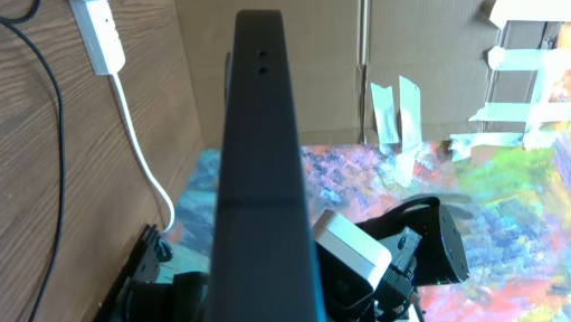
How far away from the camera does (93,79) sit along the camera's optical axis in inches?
19.73

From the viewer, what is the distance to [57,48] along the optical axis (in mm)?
430

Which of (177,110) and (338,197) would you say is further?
(338,197)

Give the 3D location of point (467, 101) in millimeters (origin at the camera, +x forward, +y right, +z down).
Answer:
(932, 453, -150)

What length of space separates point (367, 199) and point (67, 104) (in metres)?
0.86

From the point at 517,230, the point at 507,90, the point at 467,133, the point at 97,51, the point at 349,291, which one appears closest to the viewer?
the point at 349,291

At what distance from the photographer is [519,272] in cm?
122.5

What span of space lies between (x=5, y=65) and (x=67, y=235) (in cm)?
21.1

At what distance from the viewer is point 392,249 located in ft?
0.68

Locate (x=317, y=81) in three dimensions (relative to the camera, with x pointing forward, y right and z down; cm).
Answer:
(91.7, 7.9, -20.1)

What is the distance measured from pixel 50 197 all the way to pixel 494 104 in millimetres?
971

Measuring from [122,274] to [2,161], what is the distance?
0.911 ft

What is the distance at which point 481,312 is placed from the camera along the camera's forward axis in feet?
4.36

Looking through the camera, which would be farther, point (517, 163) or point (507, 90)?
point (517, 163)

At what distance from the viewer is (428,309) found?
133.1 centimetres

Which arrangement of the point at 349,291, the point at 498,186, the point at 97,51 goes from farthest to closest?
the point at 498,186 → the point at 97,51 → the point at 349,291

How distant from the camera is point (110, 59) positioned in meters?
0.51

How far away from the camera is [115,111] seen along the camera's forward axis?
0.56 meters

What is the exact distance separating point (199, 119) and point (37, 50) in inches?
23.07

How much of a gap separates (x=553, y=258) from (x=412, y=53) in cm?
84.2

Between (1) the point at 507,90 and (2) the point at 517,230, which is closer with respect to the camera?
(1) the point at 507,90

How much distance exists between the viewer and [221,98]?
3.110 feet

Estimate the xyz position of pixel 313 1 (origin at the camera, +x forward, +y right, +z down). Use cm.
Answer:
(81.9, 6.2, -36.0)
